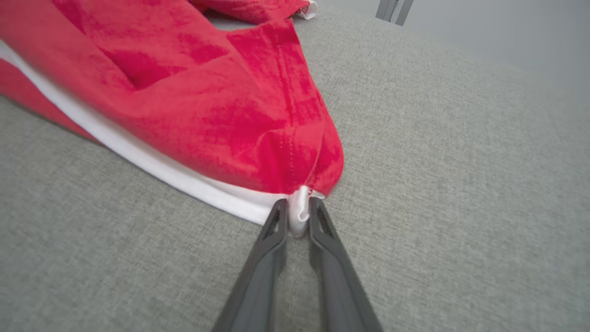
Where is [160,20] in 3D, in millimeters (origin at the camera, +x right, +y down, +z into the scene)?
(-85, -94, 143)

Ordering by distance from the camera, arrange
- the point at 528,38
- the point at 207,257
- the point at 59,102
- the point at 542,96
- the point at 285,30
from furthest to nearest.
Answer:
the point at 528,38 → the point at 542,96 → the point at 285,30 → the point at 59,102 → the point at 207,257

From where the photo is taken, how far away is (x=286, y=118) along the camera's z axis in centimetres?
11.7

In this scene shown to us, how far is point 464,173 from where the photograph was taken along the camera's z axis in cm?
12.1

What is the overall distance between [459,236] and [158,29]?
0.652 ft

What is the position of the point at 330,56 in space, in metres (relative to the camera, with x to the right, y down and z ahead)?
(0.028, -0.085, 0.176)

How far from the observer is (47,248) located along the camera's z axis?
0.08 metres

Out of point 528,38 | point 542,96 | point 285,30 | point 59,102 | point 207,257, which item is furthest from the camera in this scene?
point 528,38

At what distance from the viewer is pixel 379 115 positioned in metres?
0.14

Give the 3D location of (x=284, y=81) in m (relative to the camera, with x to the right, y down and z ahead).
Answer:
(-0.006, -0.049, 0.133)

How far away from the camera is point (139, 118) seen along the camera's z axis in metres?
0.10

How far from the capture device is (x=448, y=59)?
0.651ft

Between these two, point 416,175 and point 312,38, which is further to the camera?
point 312,38

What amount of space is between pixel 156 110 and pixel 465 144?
0.17 m

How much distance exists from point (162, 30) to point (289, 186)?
130mm

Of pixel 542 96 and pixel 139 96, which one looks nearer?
pixel 139 96

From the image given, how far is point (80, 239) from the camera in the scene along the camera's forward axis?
81mm

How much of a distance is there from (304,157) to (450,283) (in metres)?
0.07

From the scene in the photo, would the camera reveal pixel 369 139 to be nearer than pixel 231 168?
No

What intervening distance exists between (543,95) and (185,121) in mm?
278

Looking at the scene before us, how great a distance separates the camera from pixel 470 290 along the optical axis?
0.282 ft

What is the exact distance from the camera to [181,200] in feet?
0.30

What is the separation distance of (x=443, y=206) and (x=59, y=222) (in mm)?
160
